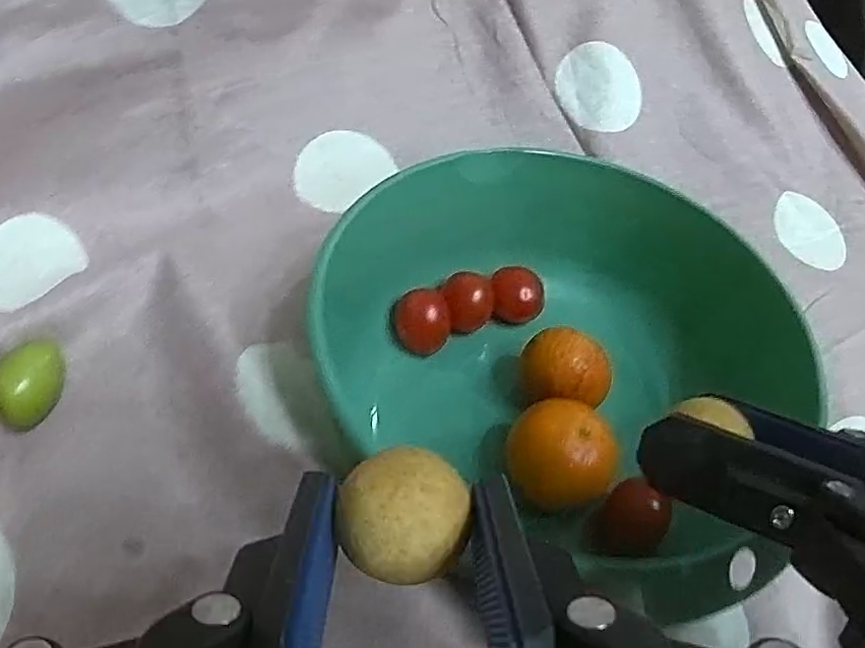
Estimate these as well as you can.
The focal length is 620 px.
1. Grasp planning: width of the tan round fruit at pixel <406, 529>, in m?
0.024 m
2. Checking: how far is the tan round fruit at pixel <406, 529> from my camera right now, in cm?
10.3 cm
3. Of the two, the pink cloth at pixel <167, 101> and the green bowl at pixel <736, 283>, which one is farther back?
The pink cloth
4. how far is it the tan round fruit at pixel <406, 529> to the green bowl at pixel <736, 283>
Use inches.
9.1 in
